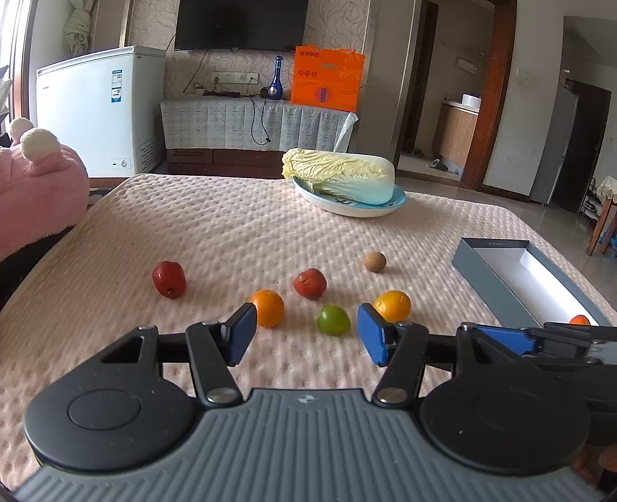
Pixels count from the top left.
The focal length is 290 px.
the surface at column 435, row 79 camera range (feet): 9.6
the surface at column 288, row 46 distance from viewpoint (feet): 5.4
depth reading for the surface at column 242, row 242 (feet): 1.2
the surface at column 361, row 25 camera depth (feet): 5.4
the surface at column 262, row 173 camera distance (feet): 5.8
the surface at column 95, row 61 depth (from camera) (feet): 3.4
